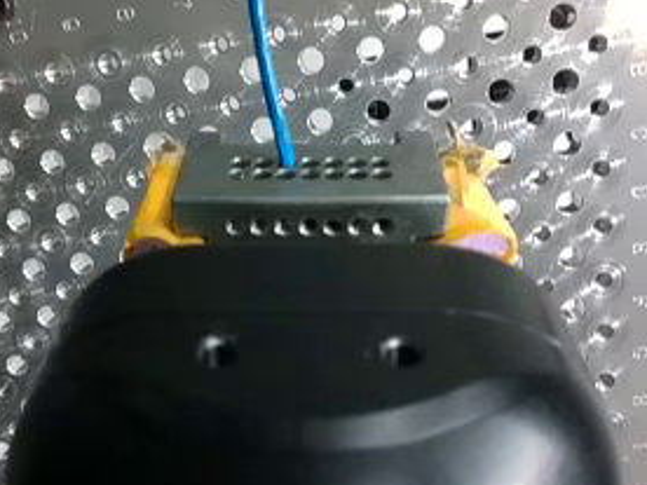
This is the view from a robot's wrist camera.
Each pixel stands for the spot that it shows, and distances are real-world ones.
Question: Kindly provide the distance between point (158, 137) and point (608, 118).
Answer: about 15.3 cm

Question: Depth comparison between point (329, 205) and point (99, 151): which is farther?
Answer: point (99, 151)

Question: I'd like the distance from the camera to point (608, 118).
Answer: about 23.9 cm

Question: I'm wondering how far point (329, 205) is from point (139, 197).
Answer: about 15.6 cm

